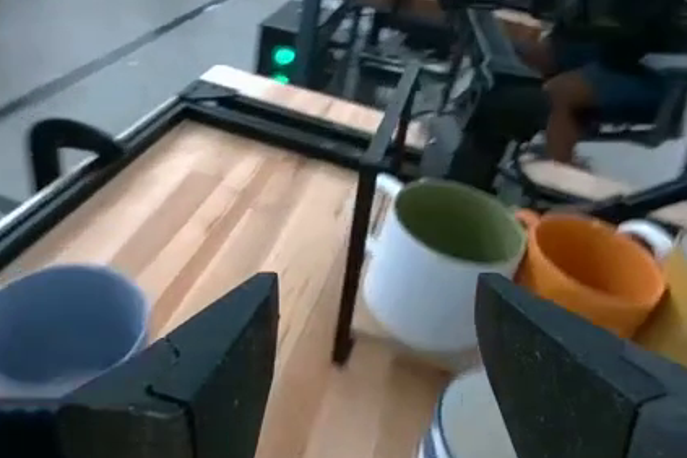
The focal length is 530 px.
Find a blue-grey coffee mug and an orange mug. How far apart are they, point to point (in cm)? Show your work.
Blue-grey coffee mug: at (60, 325), depth ≈ 31.2 cm
Orange mug: at (590, 268), depth ≈ 37.9 cm
Gap in the image plane ≈ 34.9 cm
Depth gap = 37.9 - 31.2 = 6.7 cm
Distance = √(gap in the image plane² + depth gap²) = √(34.9² + 6.7²) = 35.5 cm
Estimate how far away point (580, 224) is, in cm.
37.9
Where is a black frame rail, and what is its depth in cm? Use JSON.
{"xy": [374, 153], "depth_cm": 33.0}
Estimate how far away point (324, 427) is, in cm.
36.6
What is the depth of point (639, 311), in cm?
31.7
